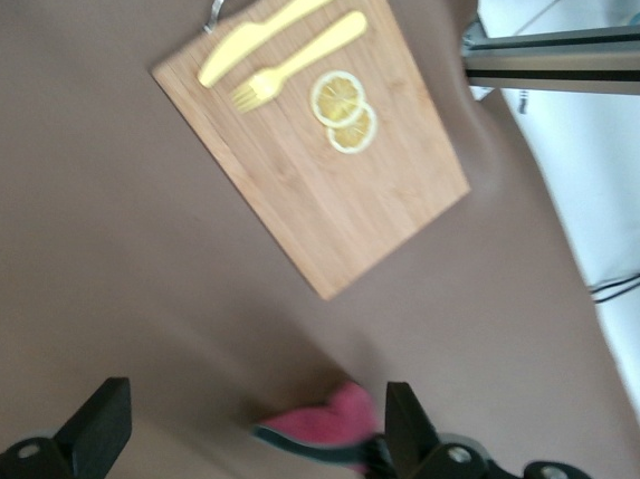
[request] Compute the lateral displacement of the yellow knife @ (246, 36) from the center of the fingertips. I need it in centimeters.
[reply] Left by 2.8 cm.
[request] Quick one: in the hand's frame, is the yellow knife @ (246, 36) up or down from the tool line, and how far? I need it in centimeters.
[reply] Up by 23.7 cm.
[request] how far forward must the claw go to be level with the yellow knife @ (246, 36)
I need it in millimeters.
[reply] 272 mm.
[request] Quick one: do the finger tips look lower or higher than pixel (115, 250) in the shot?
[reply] Lower.
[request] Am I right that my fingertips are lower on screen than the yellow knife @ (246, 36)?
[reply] Yes.
